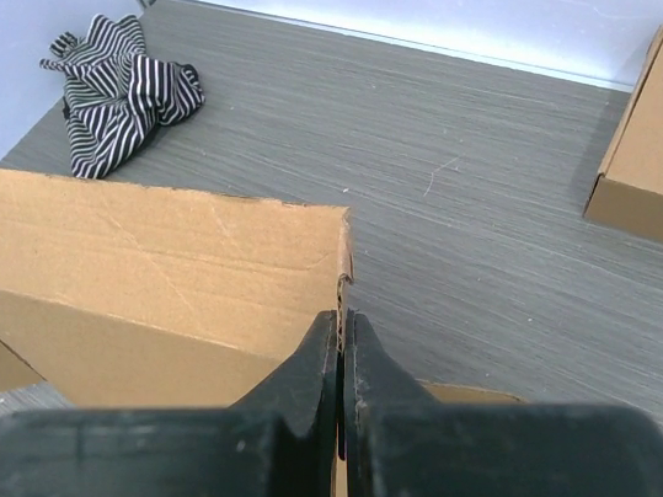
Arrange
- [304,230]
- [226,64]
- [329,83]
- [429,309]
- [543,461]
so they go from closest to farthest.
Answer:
[543,461]
[304,230]
[429,309]
[329,83]
[226,64]

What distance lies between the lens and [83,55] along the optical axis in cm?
65.5

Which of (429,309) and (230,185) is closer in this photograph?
(429,309)

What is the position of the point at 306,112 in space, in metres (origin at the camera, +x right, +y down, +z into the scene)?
(-0.028, -0.156, 0.559)

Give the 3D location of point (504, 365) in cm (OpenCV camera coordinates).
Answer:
(13.5, 9.2, 36.9)

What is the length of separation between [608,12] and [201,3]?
1.828 ft

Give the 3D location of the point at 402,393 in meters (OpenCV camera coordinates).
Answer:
(0.012, 0.025, 0.082)

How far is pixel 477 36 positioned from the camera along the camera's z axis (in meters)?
0.54

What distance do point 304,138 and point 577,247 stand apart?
30.1cm

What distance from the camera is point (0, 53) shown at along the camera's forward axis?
65.6cm

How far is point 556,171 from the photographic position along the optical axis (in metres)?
0.44

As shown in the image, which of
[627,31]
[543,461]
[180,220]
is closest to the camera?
[543,461]

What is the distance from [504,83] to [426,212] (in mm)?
181

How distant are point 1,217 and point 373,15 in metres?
0.51

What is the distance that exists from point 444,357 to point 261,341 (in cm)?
24.5

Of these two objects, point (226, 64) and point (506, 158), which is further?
point (226, 64)

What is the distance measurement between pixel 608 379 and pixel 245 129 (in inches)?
17.49

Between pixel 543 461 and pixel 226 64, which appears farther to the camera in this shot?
pixel 226 64

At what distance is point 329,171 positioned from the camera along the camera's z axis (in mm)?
508

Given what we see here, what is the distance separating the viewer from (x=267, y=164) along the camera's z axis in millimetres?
533

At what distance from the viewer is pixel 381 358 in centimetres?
10.2

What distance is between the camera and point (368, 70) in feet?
1.87

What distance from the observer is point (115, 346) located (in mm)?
223
